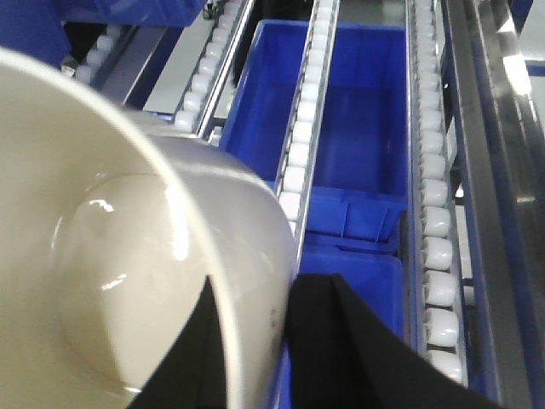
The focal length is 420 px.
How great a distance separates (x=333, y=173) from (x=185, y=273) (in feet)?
2.452

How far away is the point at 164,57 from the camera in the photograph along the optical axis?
2.005 feet

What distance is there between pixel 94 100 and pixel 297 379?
0.065m

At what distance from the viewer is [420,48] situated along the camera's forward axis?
57.1 cm

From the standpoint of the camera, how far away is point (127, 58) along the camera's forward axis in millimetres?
570

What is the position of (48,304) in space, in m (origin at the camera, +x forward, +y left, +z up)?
(0.168, 0.089, -0.045)

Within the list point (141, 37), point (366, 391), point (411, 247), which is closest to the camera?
point (366, 391)

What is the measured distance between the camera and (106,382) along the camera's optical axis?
17.0cm

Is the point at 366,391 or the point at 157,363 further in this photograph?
the point at 157,363

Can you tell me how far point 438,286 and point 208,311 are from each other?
1.149ft

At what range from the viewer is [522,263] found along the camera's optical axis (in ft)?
1.249

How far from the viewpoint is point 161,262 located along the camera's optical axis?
16.9 cm

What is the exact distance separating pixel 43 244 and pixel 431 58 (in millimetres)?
529

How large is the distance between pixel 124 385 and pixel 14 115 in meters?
0.112

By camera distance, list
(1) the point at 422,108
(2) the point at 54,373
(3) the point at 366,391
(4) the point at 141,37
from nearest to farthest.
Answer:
(3) the point at 366,391 → (2) the point at 54,373 → (1) the point at 422,108 → (4) the point at 141,37

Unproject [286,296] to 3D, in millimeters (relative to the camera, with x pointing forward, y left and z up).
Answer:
(108, -3, -27)

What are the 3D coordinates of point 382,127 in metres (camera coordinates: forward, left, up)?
(0.968, -0.249, 0.143)

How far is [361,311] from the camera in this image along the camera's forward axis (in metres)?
0.095

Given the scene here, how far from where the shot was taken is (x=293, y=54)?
103.8 centimetres

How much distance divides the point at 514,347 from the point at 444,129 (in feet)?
0.832

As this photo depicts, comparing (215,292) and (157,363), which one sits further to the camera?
(157,363)

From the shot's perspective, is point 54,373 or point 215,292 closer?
point 215,292

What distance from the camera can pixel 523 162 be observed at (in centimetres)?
45.1
